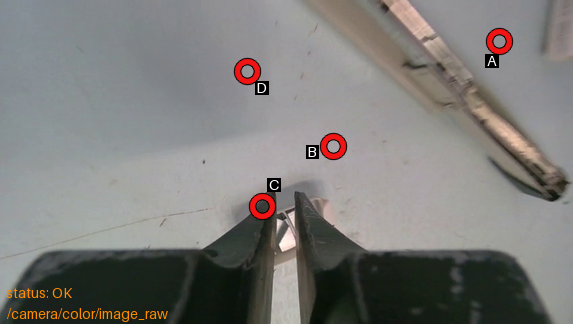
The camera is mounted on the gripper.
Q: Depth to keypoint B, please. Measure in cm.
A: roughly 20.5 cm
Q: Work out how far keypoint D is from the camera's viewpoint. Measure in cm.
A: roughly 18.0 cm
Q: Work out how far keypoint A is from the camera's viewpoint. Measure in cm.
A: roughly 22.9 cm
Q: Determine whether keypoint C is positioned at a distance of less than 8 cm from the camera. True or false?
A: false
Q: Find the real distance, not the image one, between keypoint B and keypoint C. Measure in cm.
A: roughly 10.1 cm
